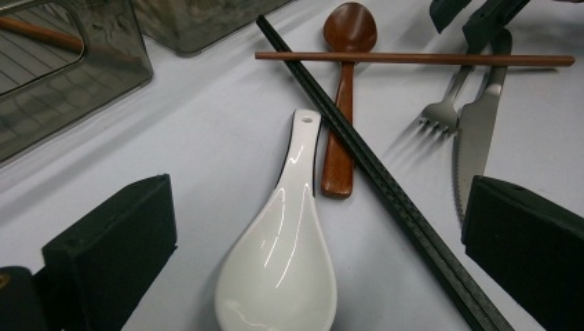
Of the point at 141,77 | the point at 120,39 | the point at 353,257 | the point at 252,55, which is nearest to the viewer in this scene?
the point at 353,257

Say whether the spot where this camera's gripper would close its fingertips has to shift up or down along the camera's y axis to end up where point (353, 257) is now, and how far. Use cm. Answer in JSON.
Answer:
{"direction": "down", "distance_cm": 3.3}

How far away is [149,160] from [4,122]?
6.3cm

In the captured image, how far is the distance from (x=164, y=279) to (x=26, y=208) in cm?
7.5

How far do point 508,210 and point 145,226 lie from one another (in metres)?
0.087

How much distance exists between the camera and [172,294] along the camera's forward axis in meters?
0.118

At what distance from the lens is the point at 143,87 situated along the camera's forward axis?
0.190m

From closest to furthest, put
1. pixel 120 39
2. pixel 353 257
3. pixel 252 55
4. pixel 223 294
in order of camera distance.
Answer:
1. pixel 223 294
2. pixel 353 257
3. pixel 120 39
4. pixel 252 55

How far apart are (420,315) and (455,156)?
0.096m

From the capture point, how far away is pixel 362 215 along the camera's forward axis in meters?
0.147

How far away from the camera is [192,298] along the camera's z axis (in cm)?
11.8

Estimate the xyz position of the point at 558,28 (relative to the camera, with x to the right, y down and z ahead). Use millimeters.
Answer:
(261, -135, 292)

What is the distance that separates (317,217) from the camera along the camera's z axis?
0.433ft

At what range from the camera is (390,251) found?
0.137 m

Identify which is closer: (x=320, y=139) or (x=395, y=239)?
(x=395, y=239)

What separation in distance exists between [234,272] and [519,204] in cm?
8.9

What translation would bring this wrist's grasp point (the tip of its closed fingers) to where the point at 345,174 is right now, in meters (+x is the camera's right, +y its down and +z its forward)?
(0.017, -0.003, 0.038)

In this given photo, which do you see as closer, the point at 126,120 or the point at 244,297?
the point at 244,297

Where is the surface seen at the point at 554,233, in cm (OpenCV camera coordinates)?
(5.3, 1.4, 6.0)

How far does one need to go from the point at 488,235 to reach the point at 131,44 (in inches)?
7.51

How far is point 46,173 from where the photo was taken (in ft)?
0.481

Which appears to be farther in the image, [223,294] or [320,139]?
[320,139]

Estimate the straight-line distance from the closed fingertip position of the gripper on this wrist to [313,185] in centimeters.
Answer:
3.0

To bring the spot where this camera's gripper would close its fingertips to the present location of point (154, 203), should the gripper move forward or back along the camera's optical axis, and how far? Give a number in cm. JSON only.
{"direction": "back", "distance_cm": 3.8}

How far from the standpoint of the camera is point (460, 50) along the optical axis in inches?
9.95

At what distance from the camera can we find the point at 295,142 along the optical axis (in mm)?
156

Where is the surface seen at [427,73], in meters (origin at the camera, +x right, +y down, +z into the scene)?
(0.104, -0.070, 0.228)
